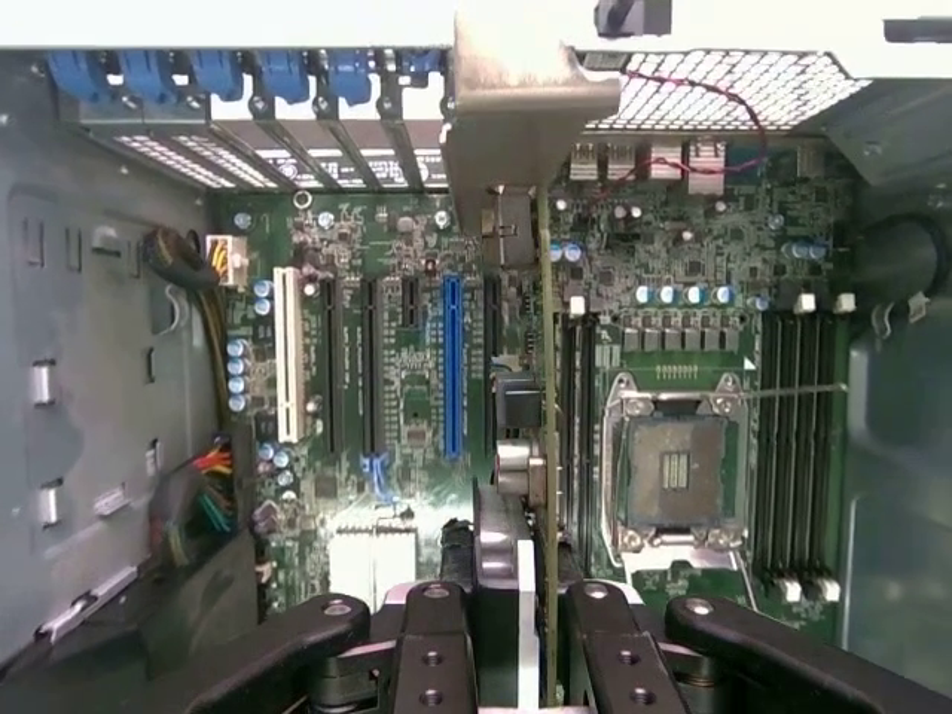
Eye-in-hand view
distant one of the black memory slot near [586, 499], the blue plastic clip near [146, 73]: the black memory slot
